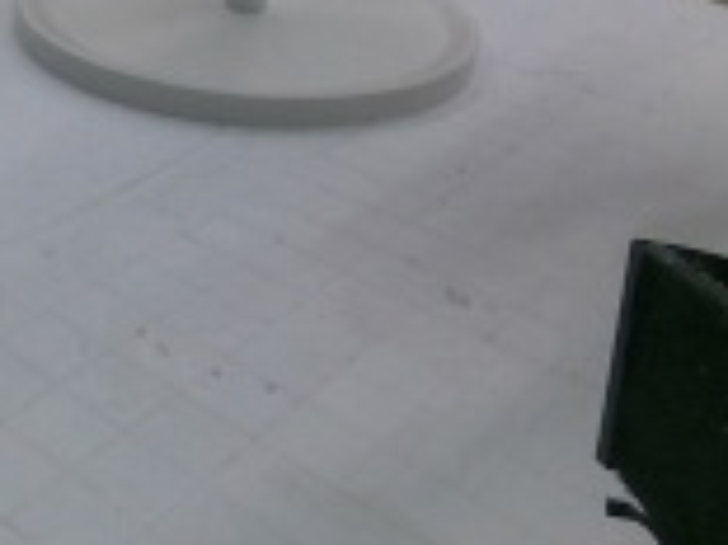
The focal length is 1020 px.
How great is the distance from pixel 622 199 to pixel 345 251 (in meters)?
0.112

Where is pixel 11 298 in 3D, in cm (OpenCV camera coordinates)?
(-9.9, 0.8, 27.6)

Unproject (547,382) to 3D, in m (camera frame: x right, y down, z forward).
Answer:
(0.046, 0.029, 0.289)

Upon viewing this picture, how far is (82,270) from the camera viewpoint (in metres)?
0.293

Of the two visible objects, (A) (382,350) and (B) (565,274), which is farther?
(B) (565,274)

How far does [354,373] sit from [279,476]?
0.045 meters

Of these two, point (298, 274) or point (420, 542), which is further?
point (298, 274)

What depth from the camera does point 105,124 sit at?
37.4cm

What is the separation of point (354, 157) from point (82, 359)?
0.507ft

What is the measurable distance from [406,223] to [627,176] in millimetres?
100

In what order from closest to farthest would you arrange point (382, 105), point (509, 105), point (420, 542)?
1. point (420, 542)
2. point (382, 105)
3. point (509, 105)

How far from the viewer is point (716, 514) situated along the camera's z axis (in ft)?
0.310

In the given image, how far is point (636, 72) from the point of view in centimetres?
49.5

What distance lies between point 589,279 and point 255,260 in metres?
0.102

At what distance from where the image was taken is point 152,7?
1.484ft

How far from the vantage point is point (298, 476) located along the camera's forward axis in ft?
0.790

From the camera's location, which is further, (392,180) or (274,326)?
(392,180)

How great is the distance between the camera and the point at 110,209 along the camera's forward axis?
0.324 metres

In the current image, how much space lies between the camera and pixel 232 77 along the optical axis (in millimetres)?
396

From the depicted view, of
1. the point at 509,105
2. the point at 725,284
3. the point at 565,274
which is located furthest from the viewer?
the point at 509,105

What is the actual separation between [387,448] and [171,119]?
0.596 ft

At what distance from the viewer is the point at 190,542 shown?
218 mm

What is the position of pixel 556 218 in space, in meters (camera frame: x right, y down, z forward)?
(0.062, -0.018, 0.367)
